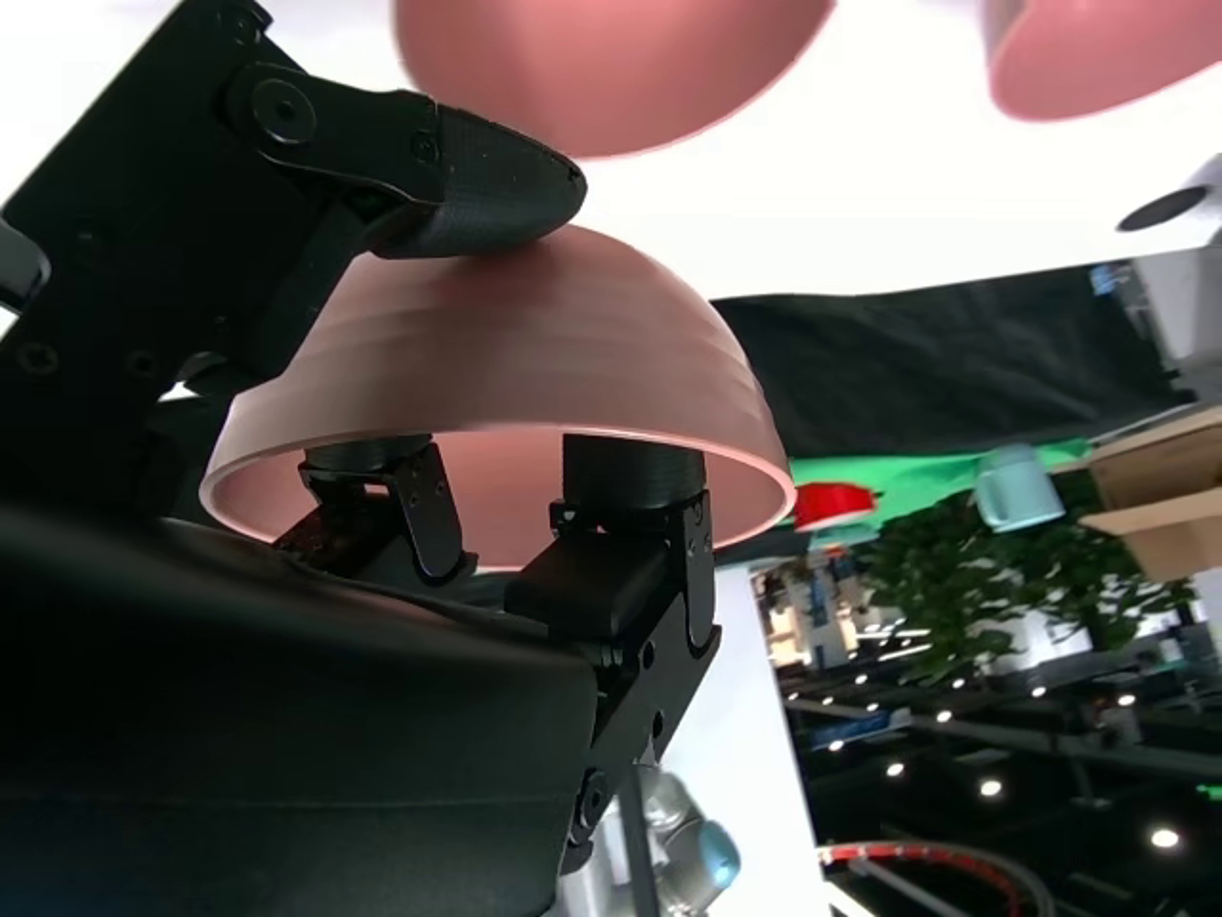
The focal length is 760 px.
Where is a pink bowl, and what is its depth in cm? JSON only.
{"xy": [600, 77], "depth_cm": 24.7}
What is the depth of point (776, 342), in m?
0.873
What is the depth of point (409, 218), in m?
0.090
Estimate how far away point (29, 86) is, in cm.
24.5
